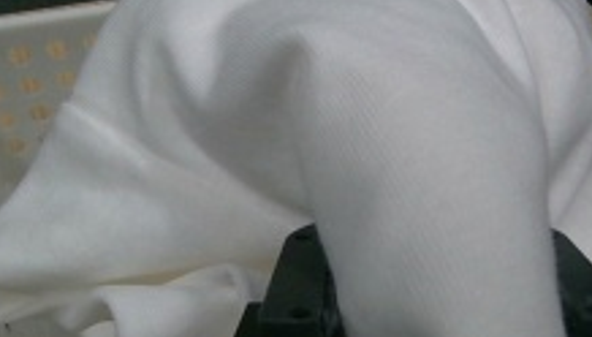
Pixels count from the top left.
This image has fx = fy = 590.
the fabric near <365, 172> z distance from camera: 72 mm.
Euclidean the fabric near <365, 172>–the surface at <327, 118>: 9 mm.
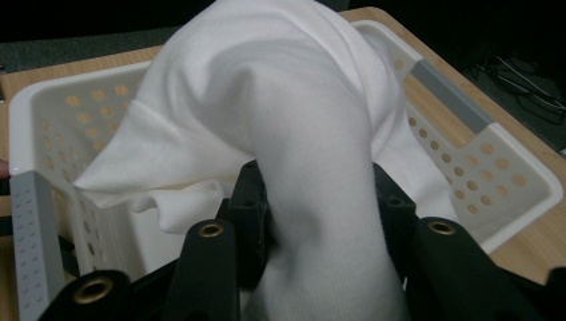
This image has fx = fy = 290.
the basket near <493, 166> z distance from camera: 221 mm.
Euclidean the white cloth near <280, 126>–the surface at <302, 173>: 13 mm.
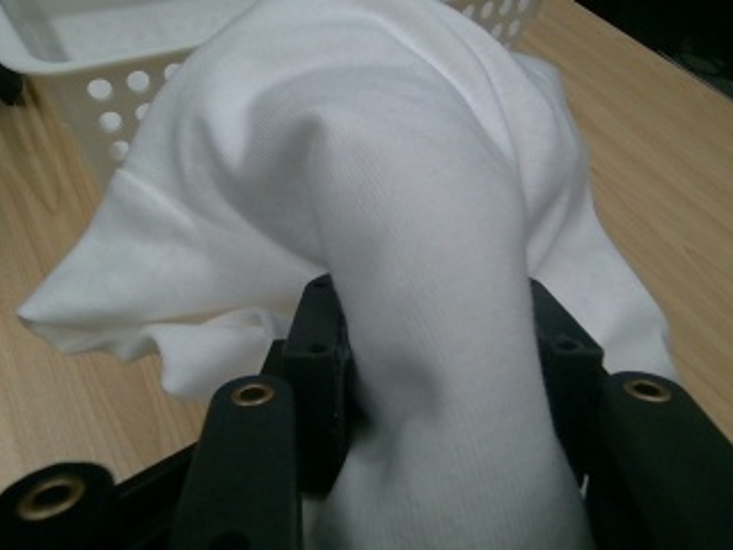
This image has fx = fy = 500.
the white cloth near <395, 216> z distance from camera: 72 mm.
Euclidean the white cloth near <395, 216>–the surface at <161, 326>: 61 mm.
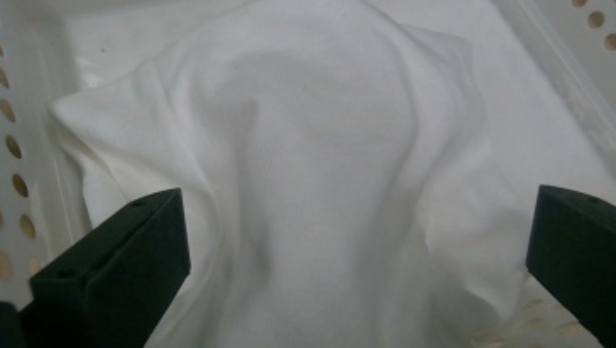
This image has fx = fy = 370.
the surface at <540, 9> z distance from camera: 210 mm.
Euclidean the surface at <584, 294>–the surface at <588, 58>: 181 mm.
